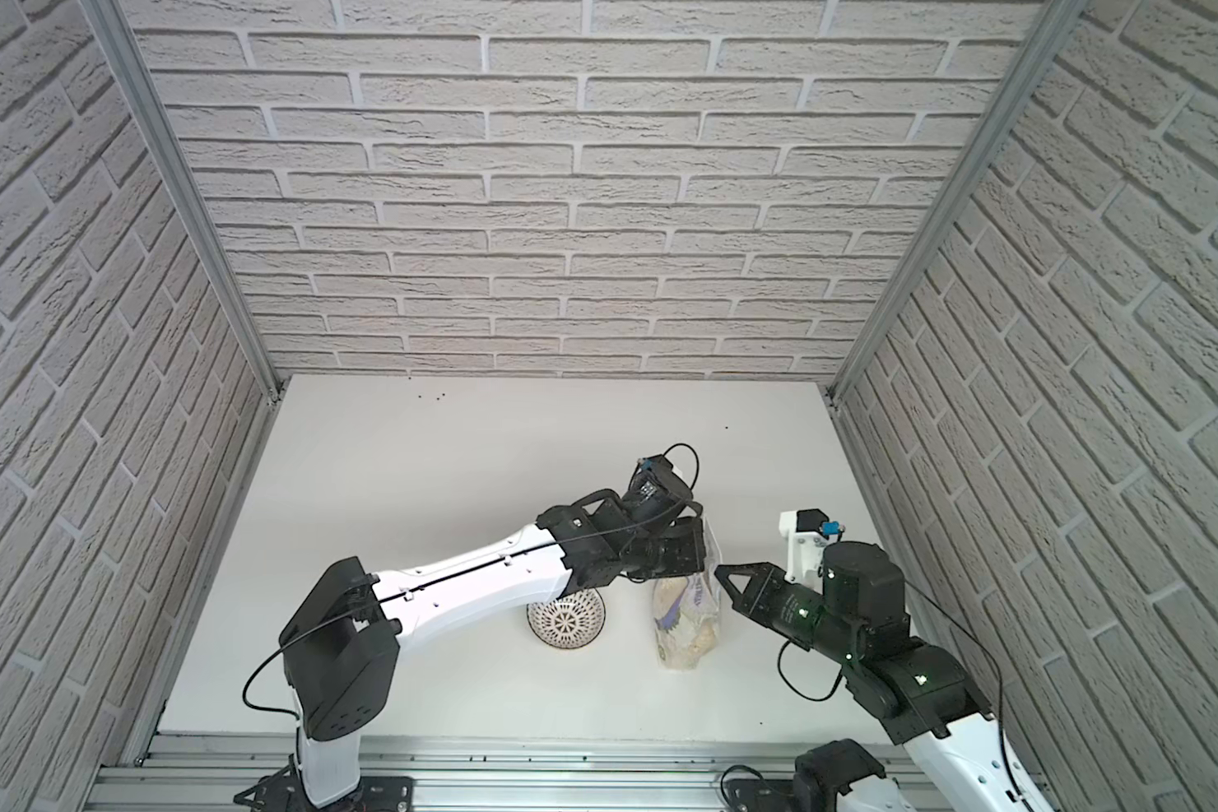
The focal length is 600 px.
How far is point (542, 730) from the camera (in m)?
0.83
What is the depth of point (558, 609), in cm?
90.9
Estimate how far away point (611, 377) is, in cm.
124.1
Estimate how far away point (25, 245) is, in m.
0.64
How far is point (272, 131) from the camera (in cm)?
87.3
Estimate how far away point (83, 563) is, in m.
0.74
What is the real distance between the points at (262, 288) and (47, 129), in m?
0.42
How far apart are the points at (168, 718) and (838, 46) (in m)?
1.29
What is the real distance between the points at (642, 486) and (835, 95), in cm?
66.5
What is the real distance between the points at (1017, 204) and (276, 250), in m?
1.13
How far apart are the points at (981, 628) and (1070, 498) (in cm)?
25.5
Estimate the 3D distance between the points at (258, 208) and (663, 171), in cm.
64.6
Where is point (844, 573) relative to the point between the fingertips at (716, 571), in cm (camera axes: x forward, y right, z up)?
-19.8, 5.8, 4.0
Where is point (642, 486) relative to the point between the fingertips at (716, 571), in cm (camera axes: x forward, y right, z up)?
-16.1, -12.6, 11.9
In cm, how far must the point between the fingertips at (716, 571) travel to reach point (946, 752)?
30.8
